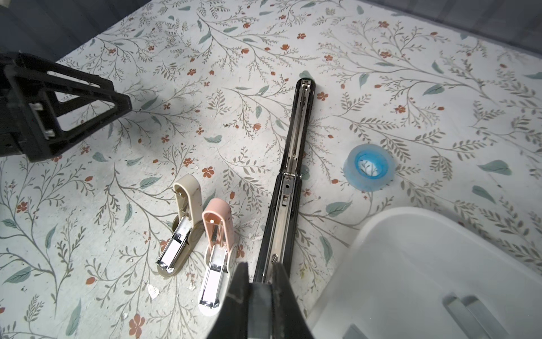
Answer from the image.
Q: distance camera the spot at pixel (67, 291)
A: 21.8 centimeters.
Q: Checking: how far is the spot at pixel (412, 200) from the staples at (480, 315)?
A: 10.0 centimeters.
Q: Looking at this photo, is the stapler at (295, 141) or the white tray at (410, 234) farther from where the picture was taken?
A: The stapler.
